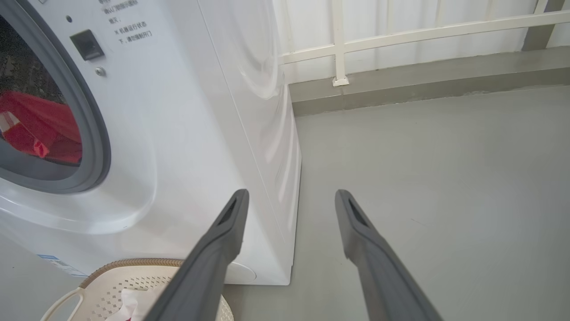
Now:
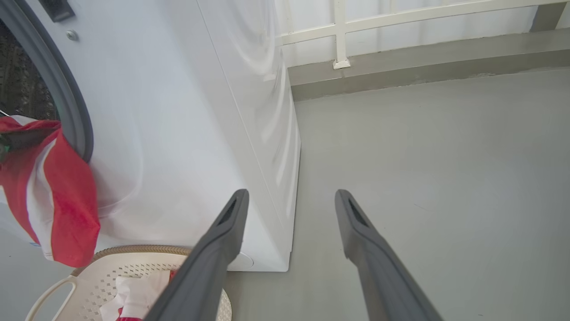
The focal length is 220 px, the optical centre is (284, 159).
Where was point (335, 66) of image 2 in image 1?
[334, 83]
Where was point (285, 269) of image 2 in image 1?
[286, 283]
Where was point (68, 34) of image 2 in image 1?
[97, 71]
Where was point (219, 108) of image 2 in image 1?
[229, 135]
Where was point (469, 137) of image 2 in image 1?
[464, 154]
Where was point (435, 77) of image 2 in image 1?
[431, 94]
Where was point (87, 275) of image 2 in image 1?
[94, 287]
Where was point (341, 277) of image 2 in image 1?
[341, 292]
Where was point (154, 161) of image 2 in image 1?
[167, 180]
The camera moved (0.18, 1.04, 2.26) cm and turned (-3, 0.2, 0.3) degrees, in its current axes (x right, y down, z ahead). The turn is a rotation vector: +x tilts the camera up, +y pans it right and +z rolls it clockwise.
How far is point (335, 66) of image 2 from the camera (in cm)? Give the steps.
In image 1: (334, 83)
Lens distortion: small
Corrected for the turn = (334, 83) rotated by (3, -0.2, -0.3) degrees = (334, 70)
Parallax in y = 70 - 66 = 4 px, too small to triangulate
Depth ≈ 94.8 cm
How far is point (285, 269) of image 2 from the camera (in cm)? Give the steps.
In image 1: (286, 283)
Lens distortion: small
Corrected for the turn = (286, 283) rotated by (3, -0.2, -0.3) degrees = (286, 268)
Parallax in x = 286 - 285 = 1 px, too small to triangulate
Depth ≈ 39.9 cm
